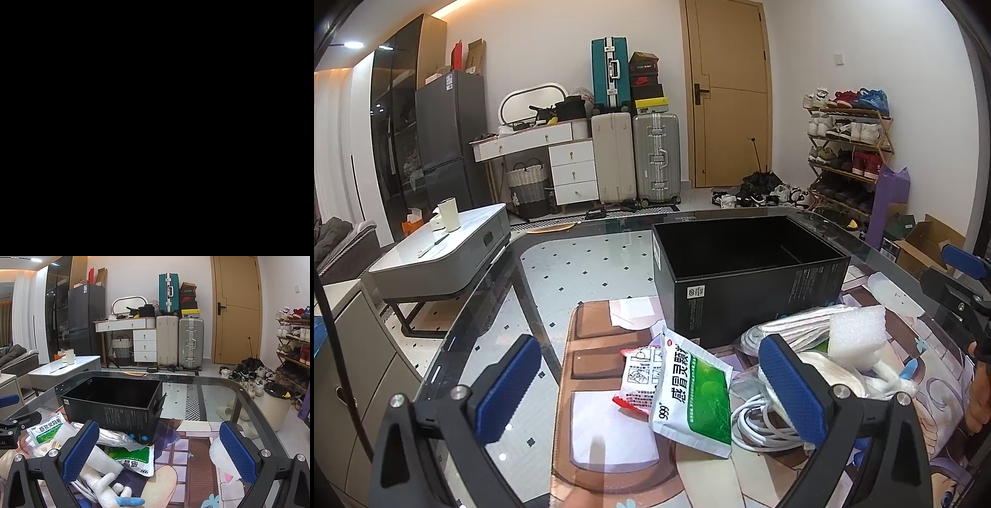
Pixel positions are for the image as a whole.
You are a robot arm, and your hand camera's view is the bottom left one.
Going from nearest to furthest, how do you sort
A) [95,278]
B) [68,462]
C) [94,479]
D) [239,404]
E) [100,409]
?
[68,462], [94,479], [100,409], [239,404], [95,278]

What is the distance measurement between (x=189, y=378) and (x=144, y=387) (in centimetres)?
28.1

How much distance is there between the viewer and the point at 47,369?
40.38 inches

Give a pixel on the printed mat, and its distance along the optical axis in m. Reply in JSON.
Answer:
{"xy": [198, 456], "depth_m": 0.195}

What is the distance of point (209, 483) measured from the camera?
14.7 centimetres

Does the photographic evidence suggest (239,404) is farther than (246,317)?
No

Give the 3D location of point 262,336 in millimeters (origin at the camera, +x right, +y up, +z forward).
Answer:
(1866, 798, 1958)

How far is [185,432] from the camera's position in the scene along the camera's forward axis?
252mm

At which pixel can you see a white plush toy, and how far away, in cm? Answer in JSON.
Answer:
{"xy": [109, 495], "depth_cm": 11.2}

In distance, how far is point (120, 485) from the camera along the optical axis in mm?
132

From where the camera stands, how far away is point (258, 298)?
1737 mm

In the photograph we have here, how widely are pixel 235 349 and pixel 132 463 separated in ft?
8.311

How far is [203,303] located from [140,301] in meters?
1.014

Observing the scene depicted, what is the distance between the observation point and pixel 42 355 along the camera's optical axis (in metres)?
2.493

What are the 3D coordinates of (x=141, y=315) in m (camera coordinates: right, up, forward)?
(-0.193, 0.938, 1.924)

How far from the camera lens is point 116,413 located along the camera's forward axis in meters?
0.212

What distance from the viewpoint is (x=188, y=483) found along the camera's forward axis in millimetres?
152

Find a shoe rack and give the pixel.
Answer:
[300, 342]

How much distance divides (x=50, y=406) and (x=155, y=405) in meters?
0.375

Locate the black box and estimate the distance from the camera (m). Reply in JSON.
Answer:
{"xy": [114, 414], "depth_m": 0.214}

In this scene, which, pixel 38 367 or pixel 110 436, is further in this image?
pixel 38 367
